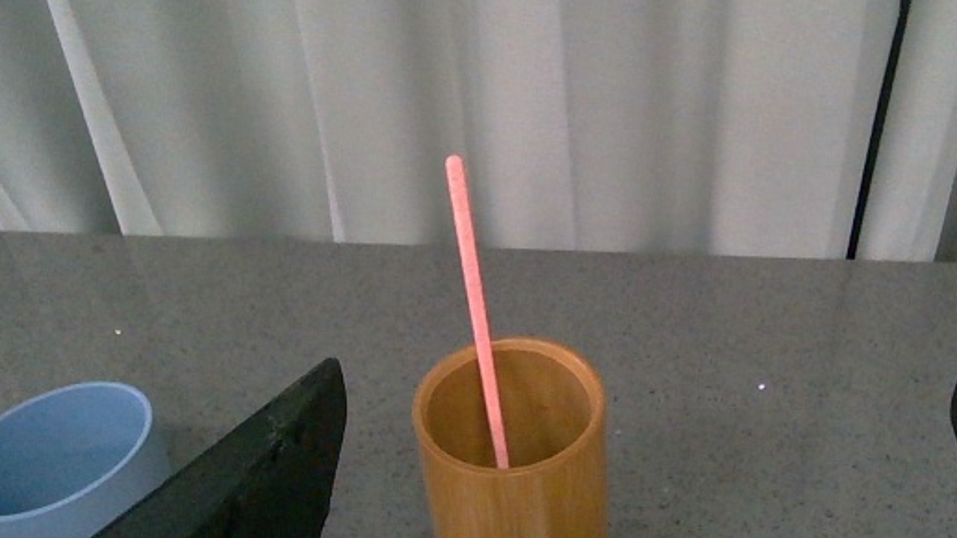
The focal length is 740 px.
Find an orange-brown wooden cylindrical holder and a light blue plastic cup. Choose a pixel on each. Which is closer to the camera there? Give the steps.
Orange-brown wooden cylindrical holder: at (522, 529), depth ~ 29.2 cm
Light blue plastic cup: at (73, 457), depth ~ 36.6 cm
Compare the depths: 29.2 < 36.6
Closer: orange-brown wooden cylindrical holder
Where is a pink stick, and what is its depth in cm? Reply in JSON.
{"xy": [459, 195], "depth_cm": 30.0}
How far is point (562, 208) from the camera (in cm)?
63.3
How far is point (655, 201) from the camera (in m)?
0.641
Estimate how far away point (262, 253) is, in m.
0.659
